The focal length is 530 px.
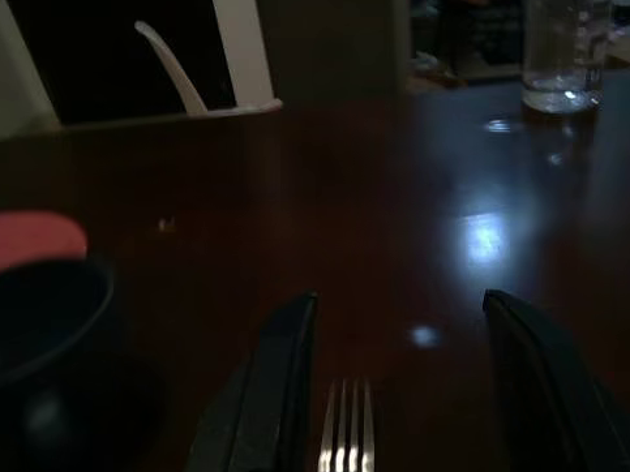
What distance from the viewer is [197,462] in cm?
7.0

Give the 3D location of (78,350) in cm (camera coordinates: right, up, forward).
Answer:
(-9.6, -4.7, 22.2)

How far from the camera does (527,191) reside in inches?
14.75

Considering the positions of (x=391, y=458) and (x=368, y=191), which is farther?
(x=368, y=191)

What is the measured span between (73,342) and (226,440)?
170 millimetres

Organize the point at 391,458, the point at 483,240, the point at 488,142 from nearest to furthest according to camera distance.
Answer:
1. the point at 391,458
2. the point at 483,240
3. the point at 488,142

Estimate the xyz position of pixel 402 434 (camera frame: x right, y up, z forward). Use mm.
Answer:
(35, -80, 211)

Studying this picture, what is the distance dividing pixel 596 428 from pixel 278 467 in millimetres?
43

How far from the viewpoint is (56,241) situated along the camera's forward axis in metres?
0.398

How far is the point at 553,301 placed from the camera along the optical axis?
0.893ft

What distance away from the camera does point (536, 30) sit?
0.484 meters

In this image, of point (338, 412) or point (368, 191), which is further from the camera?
point (368, 191)

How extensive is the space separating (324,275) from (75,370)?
149 millimetres

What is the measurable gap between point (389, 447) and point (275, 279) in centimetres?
14.6

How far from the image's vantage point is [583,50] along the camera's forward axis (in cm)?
46.7

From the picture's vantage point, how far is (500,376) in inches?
3.79

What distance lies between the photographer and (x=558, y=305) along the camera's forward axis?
26.9cm

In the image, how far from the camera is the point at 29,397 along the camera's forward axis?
0.210 metres

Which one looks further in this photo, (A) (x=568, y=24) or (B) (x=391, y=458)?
(A) (x=568, y=24)

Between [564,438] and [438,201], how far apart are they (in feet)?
1.054

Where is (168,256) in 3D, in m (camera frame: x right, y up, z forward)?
(-0.101, -0.014, 0.374)

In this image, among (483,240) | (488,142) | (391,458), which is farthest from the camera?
(488,142)
